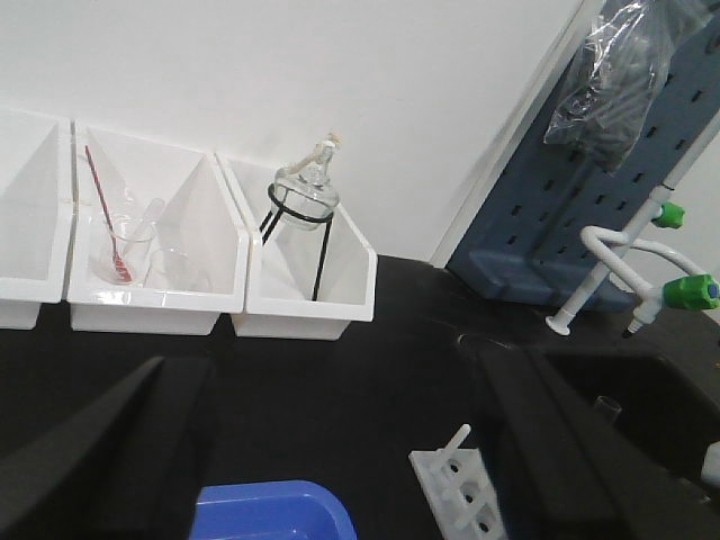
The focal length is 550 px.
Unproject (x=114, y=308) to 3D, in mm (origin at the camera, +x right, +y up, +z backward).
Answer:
(-210, -56, -503)

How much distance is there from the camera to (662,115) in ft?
3.005

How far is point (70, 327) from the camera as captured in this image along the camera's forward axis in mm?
512

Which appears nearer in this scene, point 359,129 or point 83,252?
point 83,252

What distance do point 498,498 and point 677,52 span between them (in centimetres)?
94.0

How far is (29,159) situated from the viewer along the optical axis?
589 millimetres

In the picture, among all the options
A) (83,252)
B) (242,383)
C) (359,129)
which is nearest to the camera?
(83,252)

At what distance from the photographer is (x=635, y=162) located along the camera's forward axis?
0.965 m

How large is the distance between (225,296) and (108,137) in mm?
241

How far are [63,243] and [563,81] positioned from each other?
2.222ft

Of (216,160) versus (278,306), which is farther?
(216,160)

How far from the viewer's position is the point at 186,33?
596 millimetres

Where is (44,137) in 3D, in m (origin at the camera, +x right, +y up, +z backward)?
(-0.318, 0.115, -0.588)

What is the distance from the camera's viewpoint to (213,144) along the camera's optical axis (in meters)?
0.682

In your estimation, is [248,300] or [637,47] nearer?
[248,300]

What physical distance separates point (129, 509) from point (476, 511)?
477 mm

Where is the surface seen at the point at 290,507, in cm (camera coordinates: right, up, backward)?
(-4.3, -19.9, -42.6)

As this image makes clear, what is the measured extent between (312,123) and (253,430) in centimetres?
39.3

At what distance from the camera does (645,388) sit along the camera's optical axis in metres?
1.012

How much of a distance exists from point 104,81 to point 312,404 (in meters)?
0.404

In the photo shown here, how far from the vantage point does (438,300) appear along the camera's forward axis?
0.854 meters

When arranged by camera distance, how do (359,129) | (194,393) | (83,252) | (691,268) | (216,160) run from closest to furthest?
(194,393) < (83,252) < (216,160) < (359,129) < (691,268)

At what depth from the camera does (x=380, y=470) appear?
0.526 metres
